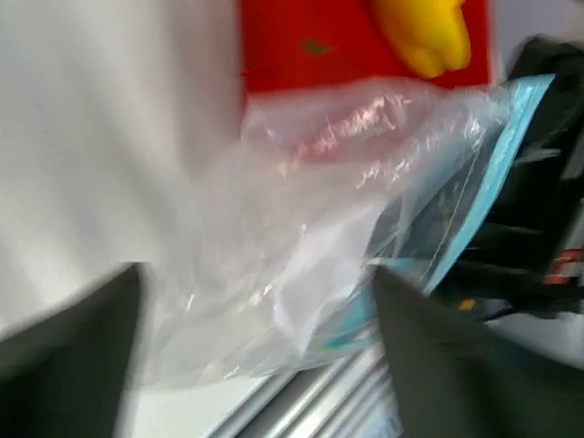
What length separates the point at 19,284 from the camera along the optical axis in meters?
0.301

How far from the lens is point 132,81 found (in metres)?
0.350

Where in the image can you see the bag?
(278, 244)

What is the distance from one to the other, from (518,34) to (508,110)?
2.058 feet

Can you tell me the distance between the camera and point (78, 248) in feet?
1.068

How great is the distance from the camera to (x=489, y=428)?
70 mm

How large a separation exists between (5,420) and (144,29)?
13.44 inches

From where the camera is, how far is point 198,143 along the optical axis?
1.273 feet

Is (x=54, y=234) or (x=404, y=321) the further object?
(x=54, y=234)

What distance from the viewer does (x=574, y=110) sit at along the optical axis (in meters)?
0.214

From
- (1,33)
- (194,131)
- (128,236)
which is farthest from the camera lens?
(194,131)

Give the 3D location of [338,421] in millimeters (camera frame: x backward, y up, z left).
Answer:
(-491, -191, -43)

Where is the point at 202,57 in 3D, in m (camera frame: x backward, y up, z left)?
(-0.390, 0.124, 0.069)

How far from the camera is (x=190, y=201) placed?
1.258ft

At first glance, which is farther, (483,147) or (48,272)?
(48,272)

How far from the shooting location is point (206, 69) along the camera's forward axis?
393mm

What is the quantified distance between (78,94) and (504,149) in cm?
25.7

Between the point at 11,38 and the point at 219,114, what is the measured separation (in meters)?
0.154
